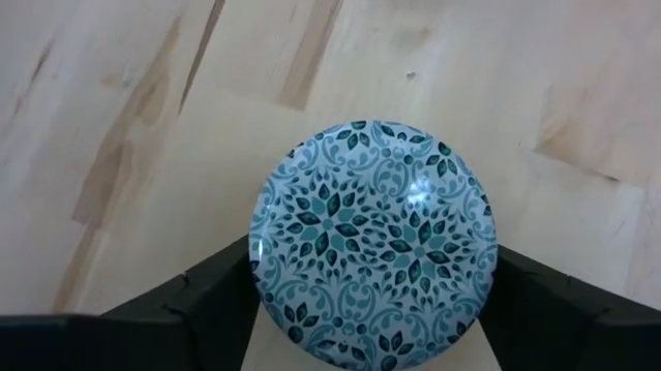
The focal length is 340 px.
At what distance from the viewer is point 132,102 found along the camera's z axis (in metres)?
0.143

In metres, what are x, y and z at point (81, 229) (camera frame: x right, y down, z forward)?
(-0.100, 0.018, 0.134)

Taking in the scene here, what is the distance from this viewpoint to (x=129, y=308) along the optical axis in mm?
60

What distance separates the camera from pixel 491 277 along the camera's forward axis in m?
0.079

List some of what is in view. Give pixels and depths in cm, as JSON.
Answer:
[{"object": "blue patterned lid", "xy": [374, 246], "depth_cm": 7.8}]

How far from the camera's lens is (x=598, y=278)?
0.405ft

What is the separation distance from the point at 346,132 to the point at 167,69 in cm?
10.3

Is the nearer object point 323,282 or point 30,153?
point 323,282

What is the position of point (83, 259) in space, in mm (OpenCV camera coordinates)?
(-98, 29, 132)

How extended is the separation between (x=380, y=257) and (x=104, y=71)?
0.144 meters

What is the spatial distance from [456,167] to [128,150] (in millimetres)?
129

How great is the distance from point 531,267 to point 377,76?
0.094 m

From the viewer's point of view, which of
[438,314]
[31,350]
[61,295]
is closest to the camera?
[31,350]

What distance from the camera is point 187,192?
0.450 feet

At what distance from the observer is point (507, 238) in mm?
128

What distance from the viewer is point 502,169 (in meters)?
0.133

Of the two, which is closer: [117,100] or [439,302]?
[439,302]

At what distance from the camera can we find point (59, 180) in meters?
0.136
